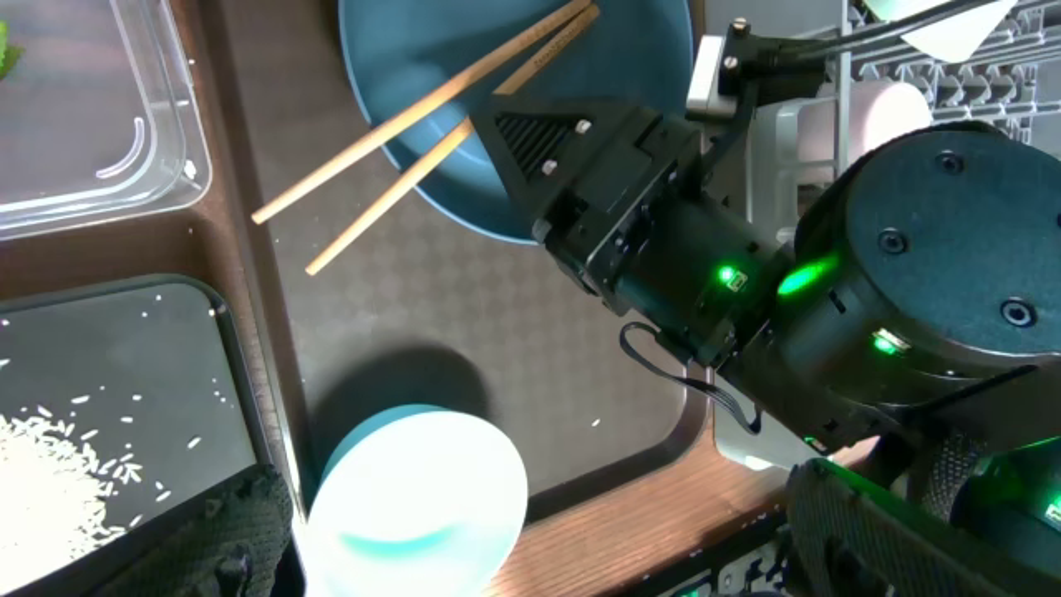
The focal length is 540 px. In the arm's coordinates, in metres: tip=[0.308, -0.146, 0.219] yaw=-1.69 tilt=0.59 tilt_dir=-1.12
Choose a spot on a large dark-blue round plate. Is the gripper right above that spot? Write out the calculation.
Large dark-blue round plate: pixel (415, 40)
Where the gripper would land: (327, 303)
Offset right in the image ≈ 0.050 m
Offset up in the image ≈ 0.141 m
Image right, in the arm's axes = (cos(yaw), sin(yaw)) = (cos(-1.69), sin(-1.69)) = (-0.119, -0.993)
Image up, in the arm's axes = (-sin(yaw), cos(yaw)) = (0.993, -0.119)
Move = offset right * image right + offset up * image up = 0.050 * (-0.119, -0.993) + 0.141 * (0.993, -0.119) = (0.134, -0.066) m
New position = tip + move = (0.308, -0.146) + (0.134, -0.066) = (0.442, -0.212) m
Length of the move = sqrt(0.134^2 + (-0.066)^2) = 0.149 m
Lined up (within 0.02 m)? 0.149 >= 0.02, so no
